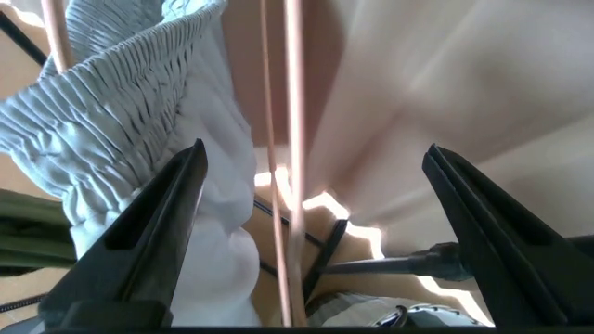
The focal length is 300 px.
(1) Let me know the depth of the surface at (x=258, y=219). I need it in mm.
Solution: It's roughly 1023 millimetres from the lens.
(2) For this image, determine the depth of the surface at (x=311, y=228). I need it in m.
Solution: The surface at (x=311, y=228) sits about 1.068 metres away.
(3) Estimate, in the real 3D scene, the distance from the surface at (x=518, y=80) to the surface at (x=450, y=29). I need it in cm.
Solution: Around 9.2 centimetres.
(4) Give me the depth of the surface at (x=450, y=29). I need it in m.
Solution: About 0.318 metres.
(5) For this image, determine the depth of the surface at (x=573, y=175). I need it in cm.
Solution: The surface at (x=573, y=175) sits about 39.4 centimetres away.
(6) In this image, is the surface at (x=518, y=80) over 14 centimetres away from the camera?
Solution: Yes
